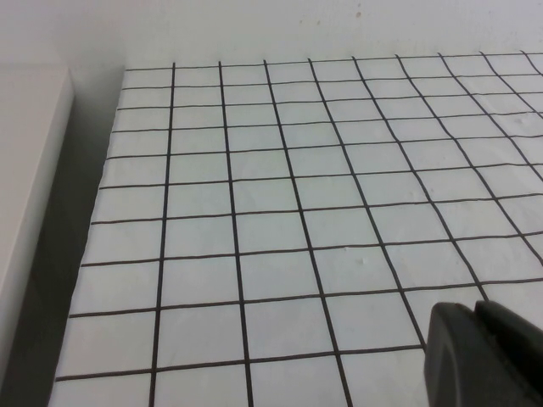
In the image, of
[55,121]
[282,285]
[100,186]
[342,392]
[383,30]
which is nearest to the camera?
[342,392]

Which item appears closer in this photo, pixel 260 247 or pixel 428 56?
pixel 260 247

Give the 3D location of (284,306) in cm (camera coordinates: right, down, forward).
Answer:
(1.0, 5.9, 31.1)

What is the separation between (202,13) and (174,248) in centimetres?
28.4

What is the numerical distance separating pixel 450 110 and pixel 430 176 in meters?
0.120

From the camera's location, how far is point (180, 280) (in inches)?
12.78

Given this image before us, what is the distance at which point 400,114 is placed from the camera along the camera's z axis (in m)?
0.494

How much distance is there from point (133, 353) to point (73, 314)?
48 mm

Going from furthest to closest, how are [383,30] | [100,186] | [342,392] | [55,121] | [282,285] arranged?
[383,30], [55,121], [100,186], [282,285], [342,392]

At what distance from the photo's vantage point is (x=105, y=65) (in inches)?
21.26

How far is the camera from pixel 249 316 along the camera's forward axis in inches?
12.01

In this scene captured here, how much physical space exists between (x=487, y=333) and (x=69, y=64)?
0.532 metres

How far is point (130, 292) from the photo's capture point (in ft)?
1.038

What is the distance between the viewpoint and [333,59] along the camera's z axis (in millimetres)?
575

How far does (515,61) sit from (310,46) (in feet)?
0.775

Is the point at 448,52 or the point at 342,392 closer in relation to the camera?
the point at 342,392

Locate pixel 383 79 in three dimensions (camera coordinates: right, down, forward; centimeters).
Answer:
(12.2, -13.9, 54.5)

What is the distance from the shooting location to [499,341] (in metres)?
0.092

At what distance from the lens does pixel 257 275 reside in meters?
0.330

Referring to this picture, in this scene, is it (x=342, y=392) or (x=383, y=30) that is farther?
(x=383, y=30)

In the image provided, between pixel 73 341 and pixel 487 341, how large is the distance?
25.2 centimetres

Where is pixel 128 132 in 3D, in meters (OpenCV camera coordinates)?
(-0.123, -0.069, 0.454)

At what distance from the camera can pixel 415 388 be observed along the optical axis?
0.894 ft
